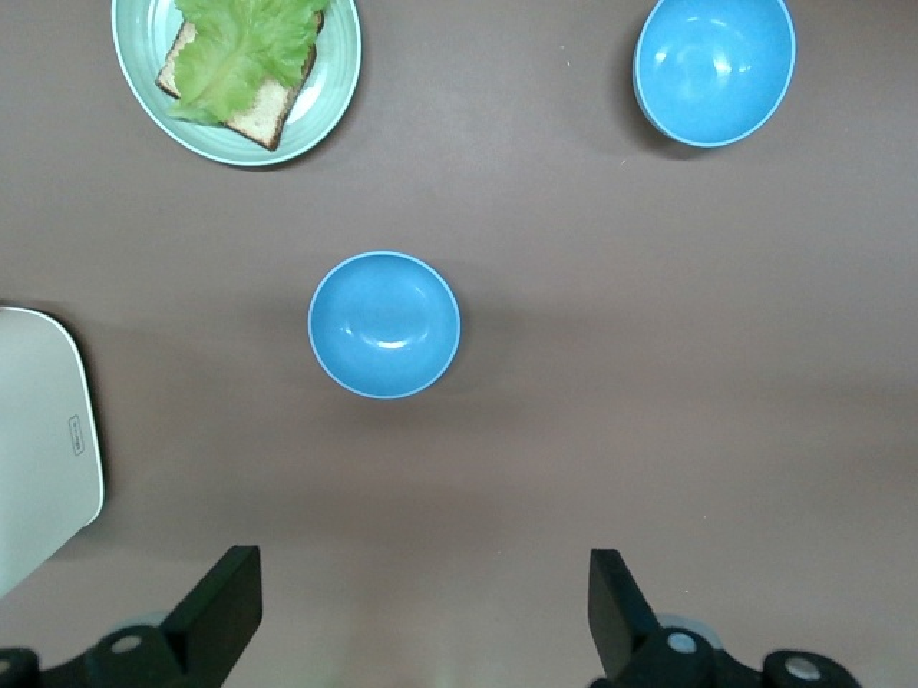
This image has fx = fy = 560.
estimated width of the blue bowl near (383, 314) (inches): 5.3
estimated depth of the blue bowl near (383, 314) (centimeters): 53.5
